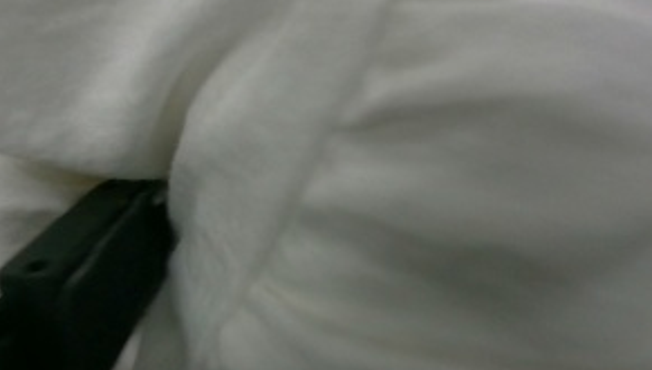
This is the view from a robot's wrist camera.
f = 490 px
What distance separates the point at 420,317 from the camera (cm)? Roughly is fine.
7 cm
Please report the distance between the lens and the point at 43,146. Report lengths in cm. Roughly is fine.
8 cm
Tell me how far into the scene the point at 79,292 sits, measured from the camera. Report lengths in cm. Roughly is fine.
7 cm
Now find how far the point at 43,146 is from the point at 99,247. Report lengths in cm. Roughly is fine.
3 cm
